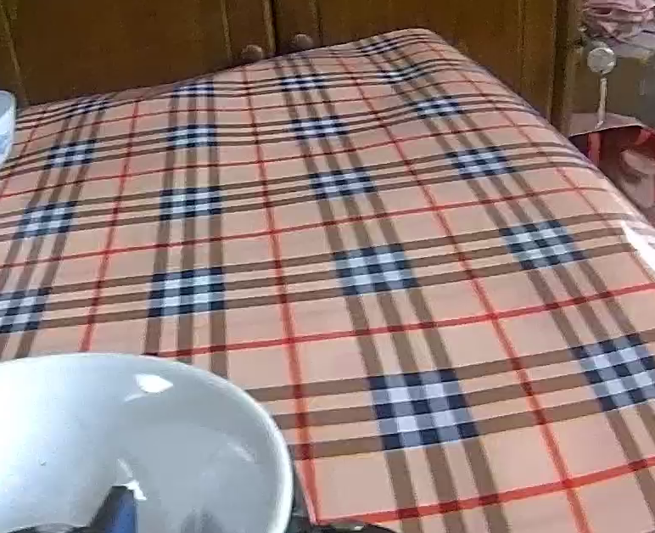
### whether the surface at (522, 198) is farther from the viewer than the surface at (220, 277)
yes

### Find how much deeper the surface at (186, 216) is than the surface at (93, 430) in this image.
22.7 cm

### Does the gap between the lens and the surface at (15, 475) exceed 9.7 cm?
yes

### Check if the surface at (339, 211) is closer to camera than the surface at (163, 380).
no

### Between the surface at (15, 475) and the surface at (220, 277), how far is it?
18.6 cm

